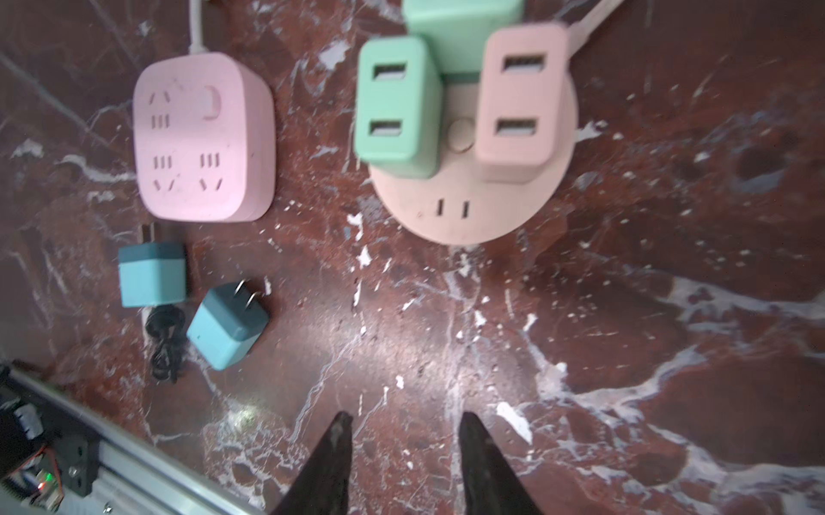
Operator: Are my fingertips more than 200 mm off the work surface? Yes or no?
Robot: no
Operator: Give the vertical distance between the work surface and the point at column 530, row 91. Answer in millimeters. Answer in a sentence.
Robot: Its height is 74 mm.
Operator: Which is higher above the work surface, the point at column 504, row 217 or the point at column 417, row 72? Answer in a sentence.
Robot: It's the point at column 417, row 72.
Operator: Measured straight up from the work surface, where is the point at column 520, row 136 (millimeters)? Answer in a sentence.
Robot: It's 74 mm up.
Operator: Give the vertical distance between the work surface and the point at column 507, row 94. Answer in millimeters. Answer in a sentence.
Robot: Its height is 74 mm.
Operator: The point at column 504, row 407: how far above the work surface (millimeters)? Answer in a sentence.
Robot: Its height is 0 mm.
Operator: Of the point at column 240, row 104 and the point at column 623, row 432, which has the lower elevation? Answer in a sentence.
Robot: The point at column 623, row 432 is lower.
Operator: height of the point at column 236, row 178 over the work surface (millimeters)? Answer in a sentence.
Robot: It's 30 mm up.
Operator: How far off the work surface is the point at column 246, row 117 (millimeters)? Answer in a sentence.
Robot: Its height is 29 mm.
